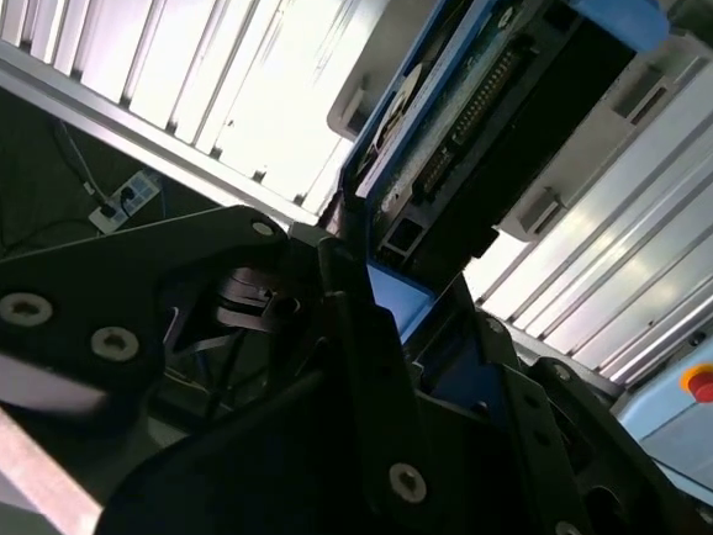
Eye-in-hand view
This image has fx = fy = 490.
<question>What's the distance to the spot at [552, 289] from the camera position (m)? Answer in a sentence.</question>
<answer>The depth of the spot at [552, 289] is 0.466 meters.</answer>
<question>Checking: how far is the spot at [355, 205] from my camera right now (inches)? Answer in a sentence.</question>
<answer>The distance from the camera to the spot at [355, 205] is 5.7 inches.</answer>
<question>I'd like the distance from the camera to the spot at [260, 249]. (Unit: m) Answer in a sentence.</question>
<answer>The camera is separated from the spot at [260, 249] by 0.102 meters.</answer>
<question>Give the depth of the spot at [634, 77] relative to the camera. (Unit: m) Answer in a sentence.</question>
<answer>The range from the camera to the spot at [634, 77] is 0.356 meters.</answer>
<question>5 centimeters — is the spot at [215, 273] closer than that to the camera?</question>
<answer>no</answer>
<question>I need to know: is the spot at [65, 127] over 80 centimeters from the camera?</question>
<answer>yes</answer>
